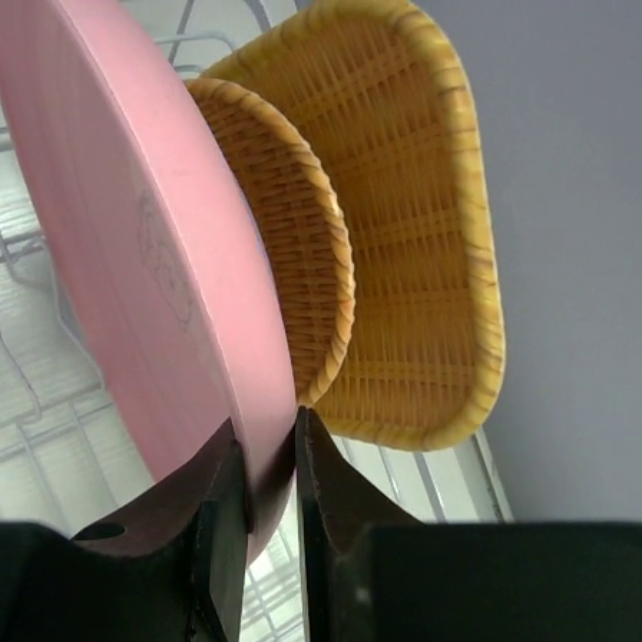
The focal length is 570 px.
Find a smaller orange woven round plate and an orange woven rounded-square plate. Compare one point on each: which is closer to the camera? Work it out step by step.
Smaller orange woven round plate: pixel (284, 244), depth ≈ 27.6 cm
Orange woven rounded-square plate: pixel (406, 215), depth ≈ 24.4 cm
Depths: 24.4 < 27.6
Closer: orange woven rounded-square plate
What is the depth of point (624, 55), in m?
0.31
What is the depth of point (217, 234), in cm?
10.3
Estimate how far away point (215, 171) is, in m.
0.10
